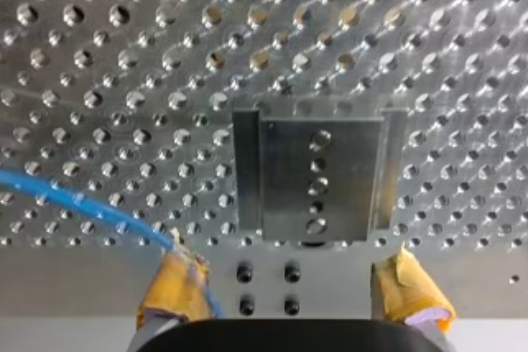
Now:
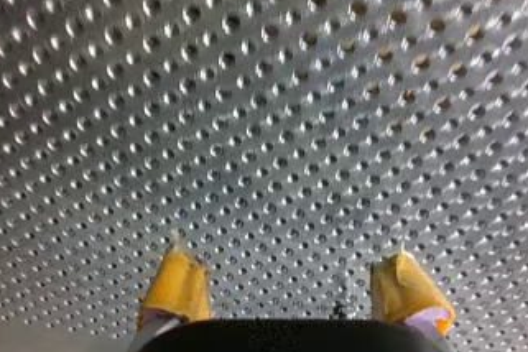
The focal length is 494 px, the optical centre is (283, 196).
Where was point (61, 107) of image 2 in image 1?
out of view
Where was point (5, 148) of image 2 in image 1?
out of view
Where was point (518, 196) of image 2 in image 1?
out of view
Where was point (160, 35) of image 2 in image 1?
out of view
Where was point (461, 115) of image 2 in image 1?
out of view
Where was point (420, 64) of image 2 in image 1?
out of view
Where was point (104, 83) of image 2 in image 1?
out of view
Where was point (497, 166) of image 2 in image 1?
out of view
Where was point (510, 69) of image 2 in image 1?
out of view
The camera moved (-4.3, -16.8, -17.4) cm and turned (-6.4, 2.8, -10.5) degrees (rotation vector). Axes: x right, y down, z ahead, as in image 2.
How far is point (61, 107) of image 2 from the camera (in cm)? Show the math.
In image 1: out of view, so can't triangulate
Estimated depth ≈ 29.5 cm
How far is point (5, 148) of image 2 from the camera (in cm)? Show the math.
In image 1: out of view, so can't triangulate
Estimated depth ≈ 31.8 cm
